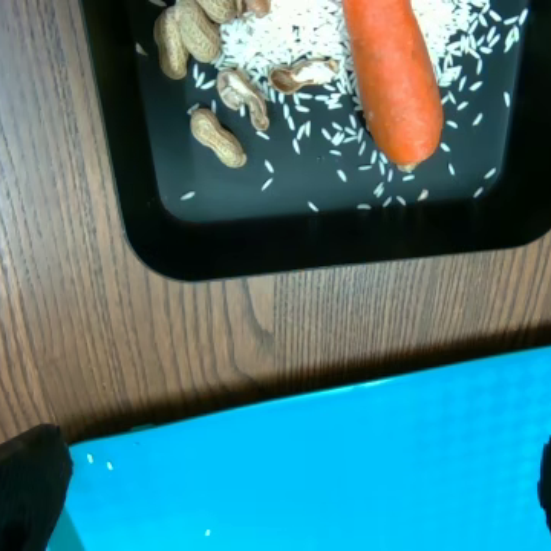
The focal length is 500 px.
Verify: TCP axis passes within 5 centimetres of the black tray @ <248, 231>. Write 1 for yes and 0 for no.
Answer: 1
how far left or right do the fingers have to go to be in line with the carrot @ <394, 69>
Answer: It comes to 3.3 centimetres right.
From this vantage point, how far off is the black tray @ <248, 231>?
Answer: Somewhere near 22.9 centimetres.
How much farther forward along the gripper's pointing direction is the carrot @ <394, 69> than the fingertips?
Answer: 13.1 centimetres.
